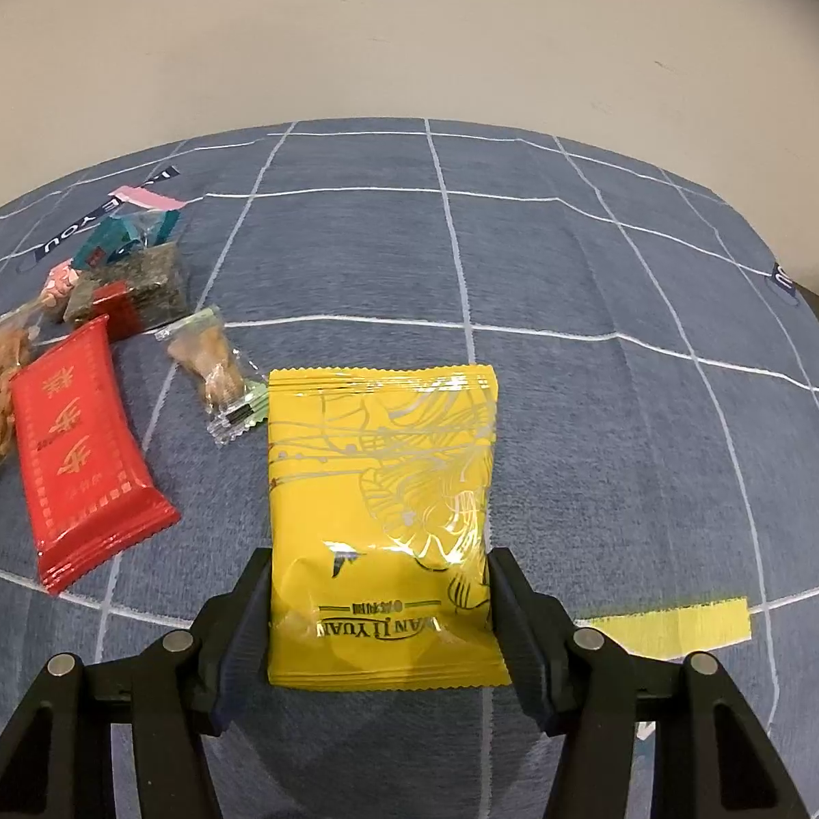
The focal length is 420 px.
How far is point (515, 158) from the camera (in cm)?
26.7
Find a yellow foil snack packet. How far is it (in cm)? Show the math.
Pixel: (381, 463)
Edge pixels: (273, 530), (484, 526)
Size in the image = sqrt((484 - 273)**2 + (530 - 526)**2) = 211 px
Physical size ~ 5.7 cm
Depth = focal length * physical size / size in the image = 420 * 5.7 / 211 = 11.3 cm
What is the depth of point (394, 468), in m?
0.117
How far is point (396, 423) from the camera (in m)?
0.123
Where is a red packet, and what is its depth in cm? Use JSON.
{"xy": [92, 497], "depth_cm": 12.1}
